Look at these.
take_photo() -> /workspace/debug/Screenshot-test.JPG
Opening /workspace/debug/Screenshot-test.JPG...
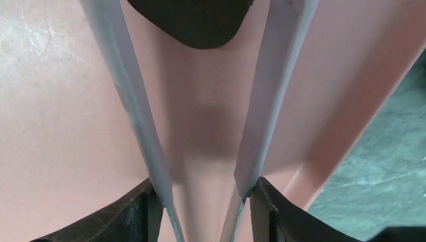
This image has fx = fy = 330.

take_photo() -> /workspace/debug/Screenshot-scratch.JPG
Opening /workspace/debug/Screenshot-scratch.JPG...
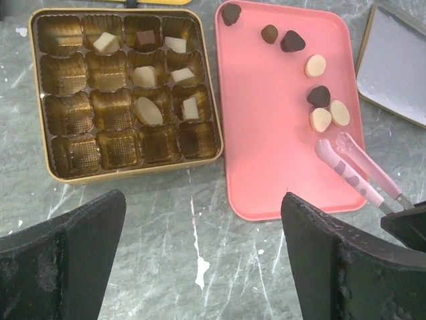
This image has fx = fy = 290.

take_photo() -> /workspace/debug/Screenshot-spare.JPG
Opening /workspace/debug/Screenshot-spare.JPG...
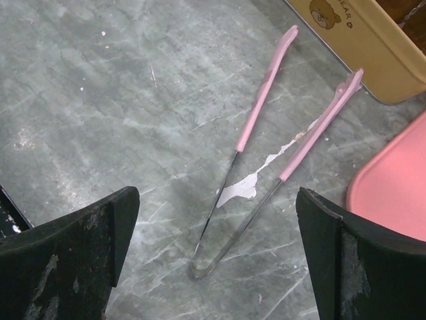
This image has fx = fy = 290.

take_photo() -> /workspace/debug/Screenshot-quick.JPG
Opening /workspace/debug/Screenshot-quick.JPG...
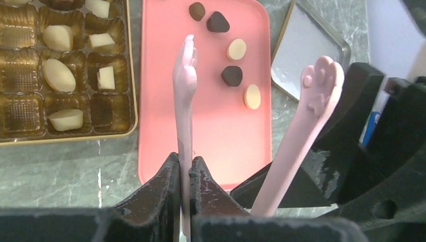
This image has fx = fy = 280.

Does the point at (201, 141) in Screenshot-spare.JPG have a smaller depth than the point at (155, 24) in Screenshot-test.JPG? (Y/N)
N
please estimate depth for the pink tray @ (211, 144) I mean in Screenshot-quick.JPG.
about 41.7 cm
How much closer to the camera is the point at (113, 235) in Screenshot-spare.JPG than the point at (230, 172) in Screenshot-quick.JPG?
31.0 cm
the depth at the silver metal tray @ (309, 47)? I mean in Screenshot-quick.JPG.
about 55.2 cm
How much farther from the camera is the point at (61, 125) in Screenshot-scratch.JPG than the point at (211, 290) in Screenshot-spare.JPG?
11.9 cm
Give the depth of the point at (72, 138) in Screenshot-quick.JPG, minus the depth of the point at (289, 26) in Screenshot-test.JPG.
16.2 cm
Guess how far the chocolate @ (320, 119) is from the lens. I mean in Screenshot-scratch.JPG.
about 40.9 cm
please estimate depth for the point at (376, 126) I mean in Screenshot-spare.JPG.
about 21.6 cm
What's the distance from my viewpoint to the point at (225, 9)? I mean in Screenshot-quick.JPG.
about 44.9 cm
